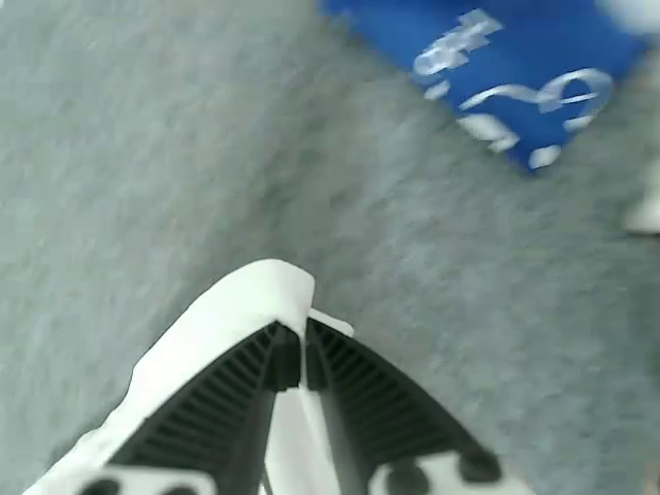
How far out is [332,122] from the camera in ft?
0.923

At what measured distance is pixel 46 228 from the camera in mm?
309

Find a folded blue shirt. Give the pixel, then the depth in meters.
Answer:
[516, 61], 0.250 meters

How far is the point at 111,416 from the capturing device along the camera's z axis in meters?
0.281

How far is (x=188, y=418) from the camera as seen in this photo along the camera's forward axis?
3.61 inches

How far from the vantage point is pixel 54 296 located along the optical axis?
0.301 metres

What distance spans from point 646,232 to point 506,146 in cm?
8.3

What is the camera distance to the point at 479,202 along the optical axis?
0.851 feet

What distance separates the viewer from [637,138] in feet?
0.817

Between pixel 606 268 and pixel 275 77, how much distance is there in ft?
0.716

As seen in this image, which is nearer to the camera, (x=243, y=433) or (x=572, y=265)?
(x=243, y=433)

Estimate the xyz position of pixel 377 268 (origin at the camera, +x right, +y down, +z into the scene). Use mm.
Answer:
(28, 11, 265)

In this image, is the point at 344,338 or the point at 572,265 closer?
the point at 344,338

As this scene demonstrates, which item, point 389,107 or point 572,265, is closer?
point 572,265

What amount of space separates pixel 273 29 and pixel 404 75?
3.56 inches

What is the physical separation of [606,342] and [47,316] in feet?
1.073

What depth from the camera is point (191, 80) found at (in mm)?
304

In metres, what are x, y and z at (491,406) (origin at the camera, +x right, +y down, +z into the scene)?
(0.085, 0.082, 0.244)

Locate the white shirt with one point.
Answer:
(264, 293)
